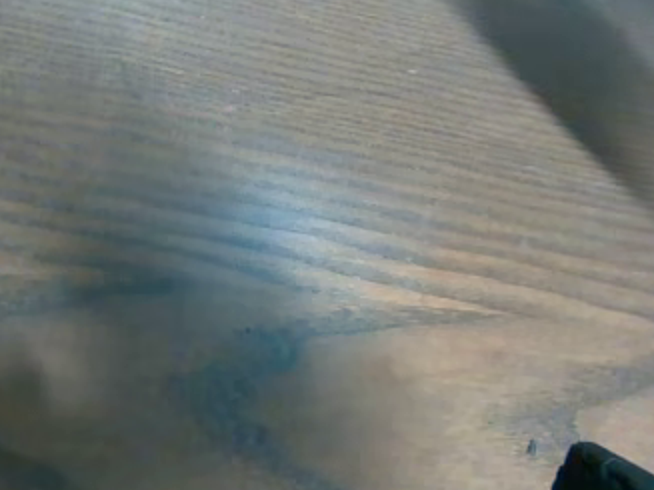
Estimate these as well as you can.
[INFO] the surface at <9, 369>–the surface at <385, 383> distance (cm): 11.2
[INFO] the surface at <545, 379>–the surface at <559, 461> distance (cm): 2.6
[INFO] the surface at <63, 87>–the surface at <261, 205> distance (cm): 7.7
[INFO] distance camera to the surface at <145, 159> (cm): 20.8
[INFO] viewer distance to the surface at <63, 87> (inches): 8.2
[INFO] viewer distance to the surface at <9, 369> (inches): 6.6
